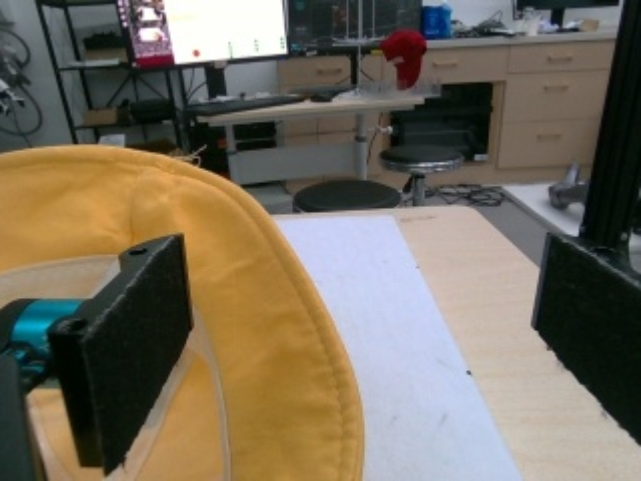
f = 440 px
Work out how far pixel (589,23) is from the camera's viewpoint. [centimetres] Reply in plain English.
The distance from the camera to pixel (589,23) is 269 centimetres.
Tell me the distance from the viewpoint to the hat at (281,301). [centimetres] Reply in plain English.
Looking through the camera, the hat at (281,301) is about 12 centimetres away.
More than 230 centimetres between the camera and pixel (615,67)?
no
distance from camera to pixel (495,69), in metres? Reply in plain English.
Along the camera's viewing axis, pixel (495,69) is 2.54 metres out.
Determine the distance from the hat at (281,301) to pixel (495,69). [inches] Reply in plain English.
The distance from the hat at (281,301) to pixel (495,69) is 111 inches.
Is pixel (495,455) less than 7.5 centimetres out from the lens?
no
